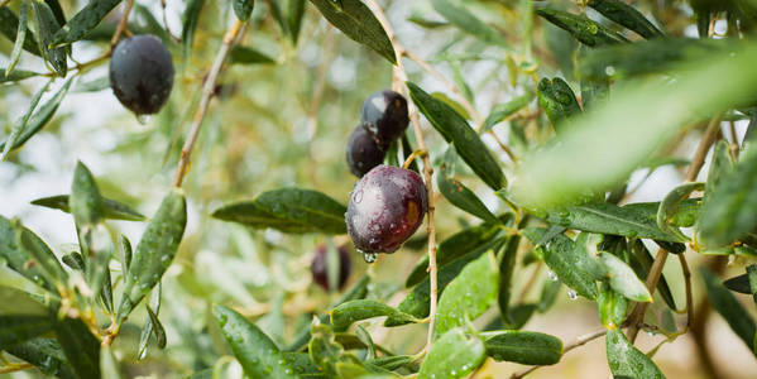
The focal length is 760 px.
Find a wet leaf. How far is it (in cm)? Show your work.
Pixel: (288, 212)
Edge pixels: (216, 210), (344, 212)
Span in pixels = √((344 - 216)² + (212 - 210)²) = 128 px
Real span ≈ 3.8 cm
Distance from the camera = focal length · real span / span in pixels = 760 · 3.8 / 128 = 22.6 cm
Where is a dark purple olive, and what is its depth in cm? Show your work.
Pixel: (386, 209)
Edge pixels: (359, 249), (411, 171)
Span in pixels = √((411 - 359)² + (249 - 171)²) = 94 px
Real span ≈ 2.3 cm
Distance from the camera = focal length · real span / span in pixels = 760 · 2.3 / 94 = 18.6 cm
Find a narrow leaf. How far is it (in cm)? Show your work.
Pixel: (611, 221)
Edge pixels: (549, 212), (685, 240)
Span in pixels = √((685 - 549)² + (240 - 212)²) = 139 px
Real span ≈ 3.2 cm
Distance from the camera = focal length · real span / span in pixels = 760 · 3.2 / 139 = 17.5 cm
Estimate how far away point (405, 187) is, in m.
0.186
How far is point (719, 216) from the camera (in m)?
0.121
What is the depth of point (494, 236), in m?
0.231
